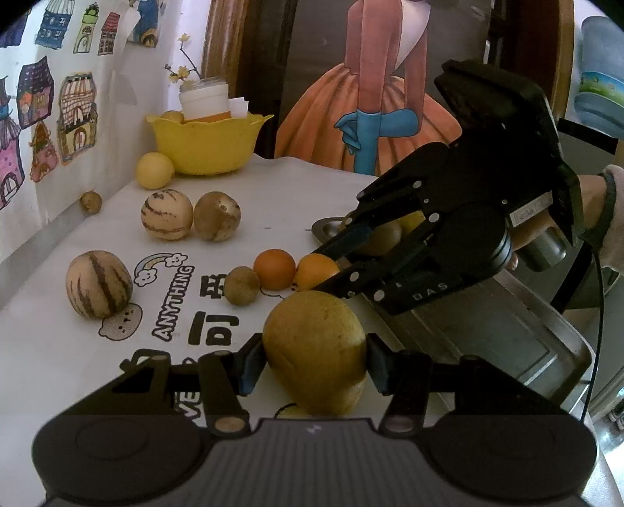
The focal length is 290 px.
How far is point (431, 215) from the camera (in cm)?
16.5
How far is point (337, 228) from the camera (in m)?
0.322
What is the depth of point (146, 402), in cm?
6.2
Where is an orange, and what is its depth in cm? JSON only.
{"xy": [316, 268], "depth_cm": 21.2}
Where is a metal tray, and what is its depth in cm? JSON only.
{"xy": [507, 332], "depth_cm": 22.0}
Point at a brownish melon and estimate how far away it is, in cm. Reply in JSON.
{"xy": [217, 215], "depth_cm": 25.6}
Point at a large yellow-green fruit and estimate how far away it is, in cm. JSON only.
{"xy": [314, 343], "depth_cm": 12.9}
